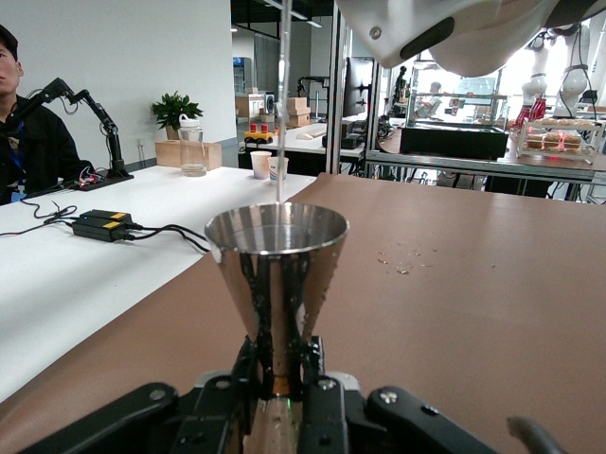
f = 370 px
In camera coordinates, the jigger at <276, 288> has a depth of 11 cm.
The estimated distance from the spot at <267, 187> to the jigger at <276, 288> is 111 cm.
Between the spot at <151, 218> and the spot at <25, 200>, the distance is 44 cm.
